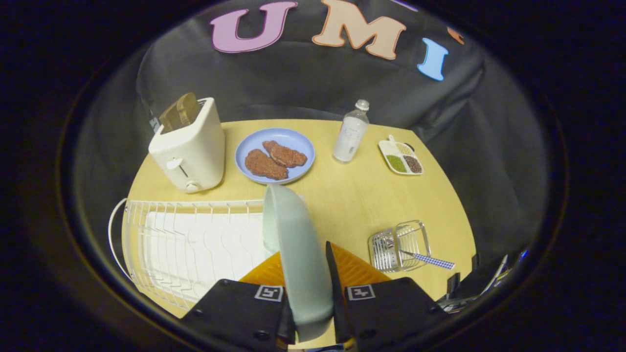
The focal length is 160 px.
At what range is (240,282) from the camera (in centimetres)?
6.6

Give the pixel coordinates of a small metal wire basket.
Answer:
[398,244]

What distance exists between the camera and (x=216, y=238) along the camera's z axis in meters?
0.236

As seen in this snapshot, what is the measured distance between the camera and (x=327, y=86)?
0.516 meters

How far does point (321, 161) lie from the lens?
40.7 centimetres

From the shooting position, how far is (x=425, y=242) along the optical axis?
8.39 inches

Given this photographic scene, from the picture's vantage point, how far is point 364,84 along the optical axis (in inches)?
19.85

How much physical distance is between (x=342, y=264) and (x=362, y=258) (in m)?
0.208

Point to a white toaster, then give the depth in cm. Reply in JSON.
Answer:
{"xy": [190, 146], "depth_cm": 20.3}

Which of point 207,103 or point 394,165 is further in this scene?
point 394,165

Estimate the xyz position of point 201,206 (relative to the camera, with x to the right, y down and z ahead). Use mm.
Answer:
(-236, 56, 264)

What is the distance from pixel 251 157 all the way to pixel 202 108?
0.191 metres

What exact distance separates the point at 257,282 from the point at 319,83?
2.166 ft

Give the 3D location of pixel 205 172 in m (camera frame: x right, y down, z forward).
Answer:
(-0.218, -0.022, 0.260)

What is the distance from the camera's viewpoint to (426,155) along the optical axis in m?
0.560

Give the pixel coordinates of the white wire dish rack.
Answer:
[186,239]

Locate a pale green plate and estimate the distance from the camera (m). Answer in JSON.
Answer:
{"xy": [296, 244], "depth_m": 0.086}

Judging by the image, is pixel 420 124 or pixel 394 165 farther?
pixel 420 124

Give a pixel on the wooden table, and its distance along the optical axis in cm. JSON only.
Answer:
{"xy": [357, 200], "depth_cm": 35.1}

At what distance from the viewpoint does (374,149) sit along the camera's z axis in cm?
48.3

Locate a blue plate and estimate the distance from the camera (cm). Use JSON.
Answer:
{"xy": [275, 155], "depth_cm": 36.9}

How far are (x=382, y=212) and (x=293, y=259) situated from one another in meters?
0.315
